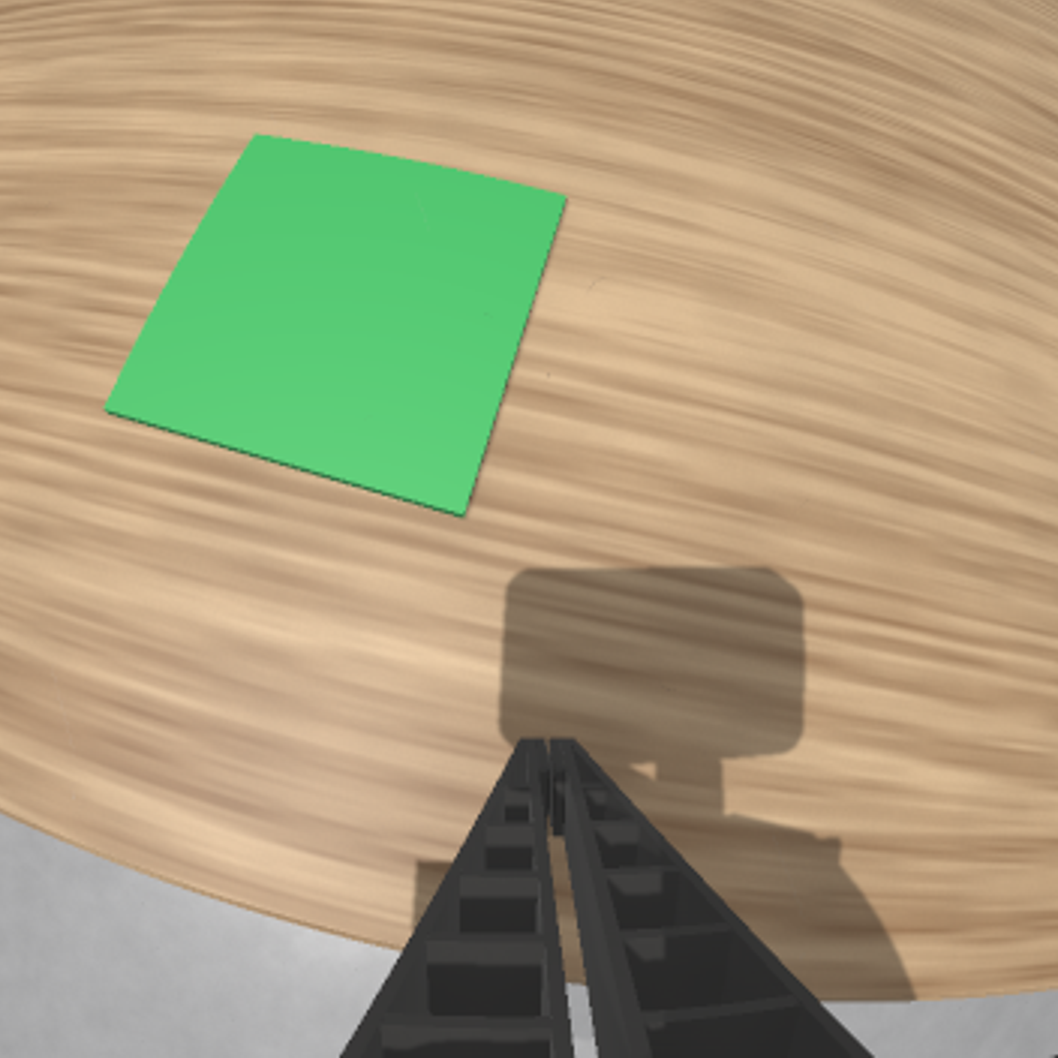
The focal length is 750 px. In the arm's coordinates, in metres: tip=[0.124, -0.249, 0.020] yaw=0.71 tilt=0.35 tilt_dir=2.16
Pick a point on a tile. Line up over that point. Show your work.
Tile: pixel (347, 317)
Where the gripper would land: (544, 768)
Gap right in the image ≈ -0.049 m
Gap up in the image ≈ 0.108 m
Image right, in the arm's axes = (cos(yaw), sin(yaw)) = (cos(0.71), sin(0.71)) = (0.758, 0.652)
Image up, in the arm's axes = (-sin(yaw), cos(yaw)) = (-0.652, 0.758)
Move = gap right · image right + gap up · image up = -0.049 · (0.758, 0.652) + 0.108 · (-0.652, 0.758) = (-0.108, 0.050) m
New position = tip + move = (0.124, -0.249) + (-0.108, 0.050) = (0.016, -0.199) m
Length of the move = √((-0.108)² + 0.050²) = 0.119 m
Lined up to begin with (within 0.02 m)? 0.119 ≥ 0.02, so no
